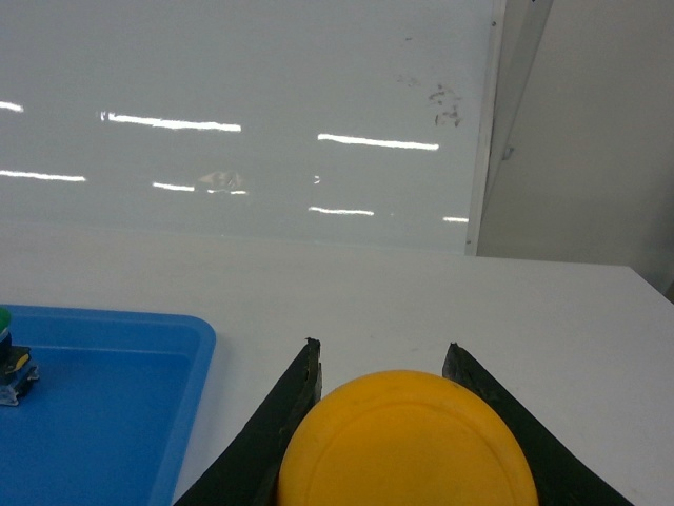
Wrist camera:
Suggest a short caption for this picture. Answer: A gripper's view across a white work surface towards a shiny grey panel.
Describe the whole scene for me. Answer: A wrist or hand-held camera looks across a white tabletop towards a glossy, pale grey panel with streaks of reflected light. A blue tray with a partly visible dark and green item sits on the left, and a round orange object is at the bottom between two dark gripper fingers. A pale vertical strip marks the edge of the panel on the right.
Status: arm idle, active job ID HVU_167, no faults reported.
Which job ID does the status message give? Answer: The active job ID is HVU_167.
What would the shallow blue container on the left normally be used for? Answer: It would normally be used for holding or carrying small items.
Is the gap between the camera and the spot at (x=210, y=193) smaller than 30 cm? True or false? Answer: false
